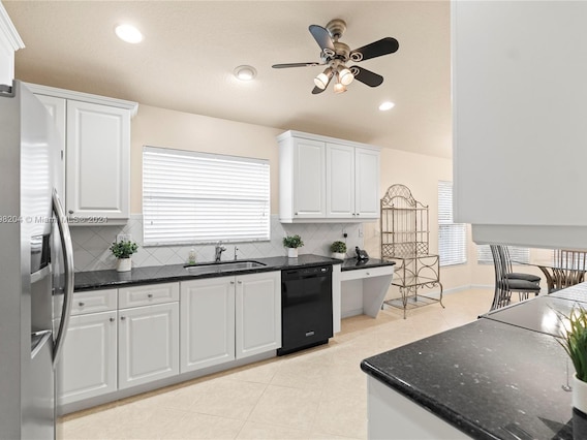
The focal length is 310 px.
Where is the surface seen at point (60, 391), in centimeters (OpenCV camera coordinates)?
(-107, 79, 147)

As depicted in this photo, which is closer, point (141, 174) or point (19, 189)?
point (19, 189)

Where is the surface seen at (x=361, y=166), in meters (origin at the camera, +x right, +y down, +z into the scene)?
(0.91, -0.71, 4.13)

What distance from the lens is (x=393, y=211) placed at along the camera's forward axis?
485 cm

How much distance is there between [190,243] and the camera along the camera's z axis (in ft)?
11.1

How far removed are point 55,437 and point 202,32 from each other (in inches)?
98.2

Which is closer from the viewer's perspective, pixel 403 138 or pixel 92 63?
pixel 92 63

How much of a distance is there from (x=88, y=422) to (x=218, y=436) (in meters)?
0.96

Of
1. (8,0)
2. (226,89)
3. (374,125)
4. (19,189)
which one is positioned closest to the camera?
(19,189)

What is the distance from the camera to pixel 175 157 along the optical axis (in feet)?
10.9

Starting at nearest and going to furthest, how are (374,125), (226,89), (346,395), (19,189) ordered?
(19,189) < (346,395) < (226,89) < (374,125)

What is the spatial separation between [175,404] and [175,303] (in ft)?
2.48

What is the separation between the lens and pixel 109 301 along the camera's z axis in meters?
2.40

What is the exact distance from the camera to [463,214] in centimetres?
72

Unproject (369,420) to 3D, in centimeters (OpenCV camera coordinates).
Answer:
(27, 70, 107)

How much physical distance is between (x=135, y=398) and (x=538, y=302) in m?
2.96

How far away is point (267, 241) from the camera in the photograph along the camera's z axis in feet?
12.5

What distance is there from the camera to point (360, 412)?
226cm

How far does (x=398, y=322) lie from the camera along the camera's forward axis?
4152 millimetres

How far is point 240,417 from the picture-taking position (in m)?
2.24

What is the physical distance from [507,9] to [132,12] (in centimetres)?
228

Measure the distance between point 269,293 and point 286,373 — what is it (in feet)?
2.41
